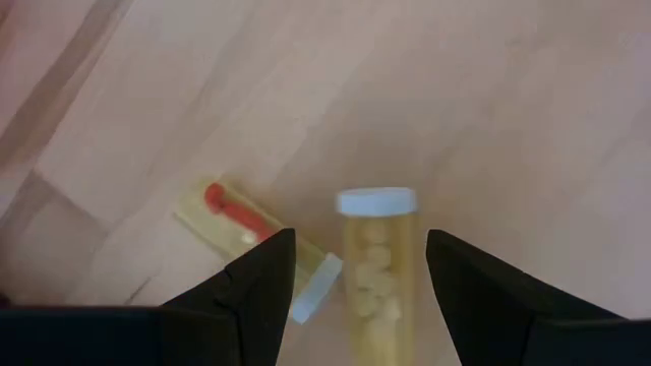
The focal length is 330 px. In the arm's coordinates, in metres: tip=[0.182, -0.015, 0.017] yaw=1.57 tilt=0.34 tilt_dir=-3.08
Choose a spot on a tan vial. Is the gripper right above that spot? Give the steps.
Tan vial: pixel (378, 273)
Going straight down, the gripper lands at: (353, 229)
Gap right in the picture ≈ 0.010 m
Gap up in the picture ≈ -0.019 m
Picture right, in the arm's axes = (cos(yaw), sin(yaw)) = (cos(1.57), sin(1.57)) = (0.001, 1.000)
Picture up, in the arm's axes = (-sin(yaw), cos(yaw)) = (-1.000, 0.001)
Move = gap right * picture right + gap up * picture up = 0.010 * (0.001, 1.000) + (-0.019) * (-1.000, 0.001) = (0.019, 0.010) m
New position = tip + move = (0.182, -0.015) + (0.019, 0.010) = (0.201, -0.005) m
Length of the move = sqrt(0.019^2 + 0.010^2) = 0.021 m
Lined up (within 0.02 m)? 0.021 >= 0.02, so no
